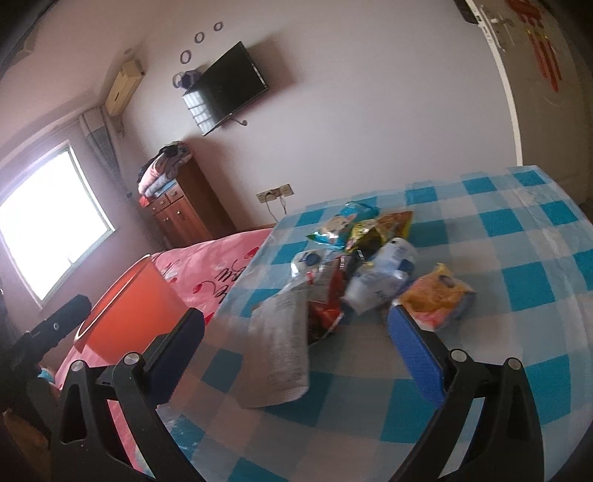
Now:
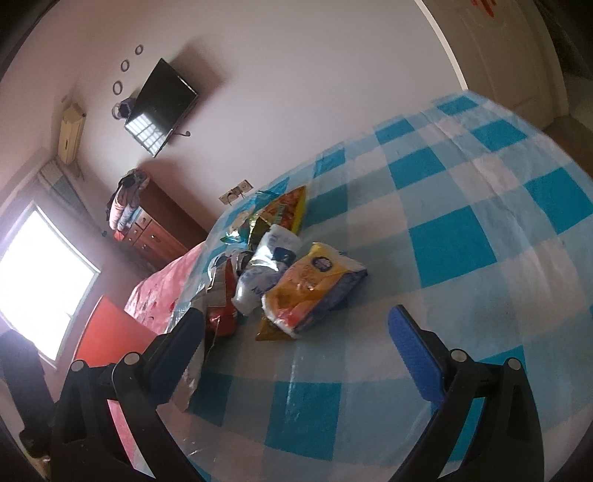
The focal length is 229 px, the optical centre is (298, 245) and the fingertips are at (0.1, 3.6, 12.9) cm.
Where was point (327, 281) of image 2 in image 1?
[455, 296]
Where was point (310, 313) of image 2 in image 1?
[447, 318]
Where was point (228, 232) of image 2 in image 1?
[320, 231]
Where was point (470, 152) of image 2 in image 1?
[540, 221]
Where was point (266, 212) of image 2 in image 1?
[382, 224]
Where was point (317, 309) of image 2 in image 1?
[450, 316]
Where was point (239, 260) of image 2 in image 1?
[344, 262]
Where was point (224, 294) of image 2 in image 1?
[326, 291]
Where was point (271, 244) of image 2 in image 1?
[398, 255]
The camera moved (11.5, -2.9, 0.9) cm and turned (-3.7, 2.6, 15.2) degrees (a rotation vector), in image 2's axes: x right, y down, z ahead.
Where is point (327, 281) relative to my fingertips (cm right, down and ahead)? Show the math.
In image 1: (455, 296)
Lens distortion: too large to triangulate
Estimated depth ≈ 16.3 cm
Right of the camera = (x - centre x) × depth / focal length = (327 - 298) × 16.3 / 229 = 2.1 cm
Down from the camera = (y - centre y) × depth / focal length = (281 - 245) × 16.3 / 229 = 2.6 cm
From the fingertips = (right, down, depth) - fingertips = (2.1, 2.6, 16.3) - (0.1, 3.6, 12.9) = (2.0, -1.0, 3.4) cm
Is that point where the fingertips would close? no
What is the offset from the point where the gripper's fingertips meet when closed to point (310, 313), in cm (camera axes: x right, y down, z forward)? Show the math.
In image 1: (447, 318)
Lens distortion: too large to triangulate
Estimated depth ≈ 15.1 cm
Right of the camera = (x - centre x) × depth / focal length = (310 - 298) × 15.1 / 229 = 0.8 cm
Down from the camera = (y - centre y) × depth / focal length = (313 - 245) × 15.1 / 229 = 4.5 cm
From the fingertips = (right, down, depth) - fingertips = (0.8, 4.5, 15.1) - (0.1, 3.6, 12.9) = (0.7, 0.9, 2.2) cm
Is that point where the fingertips would close? no
